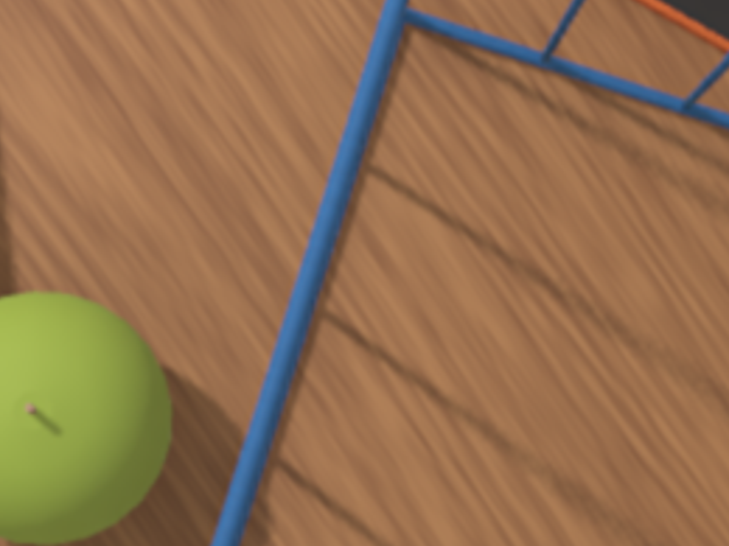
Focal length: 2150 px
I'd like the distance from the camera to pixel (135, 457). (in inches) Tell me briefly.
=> Close to 25.7in.
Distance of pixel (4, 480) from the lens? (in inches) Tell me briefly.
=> Estimated at 25.2in.
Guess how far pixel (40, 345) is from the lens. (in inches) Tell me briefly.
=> Maybe 25.4in.
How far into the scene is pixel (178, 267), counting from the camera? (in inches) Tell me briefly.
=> Around 28.3in.
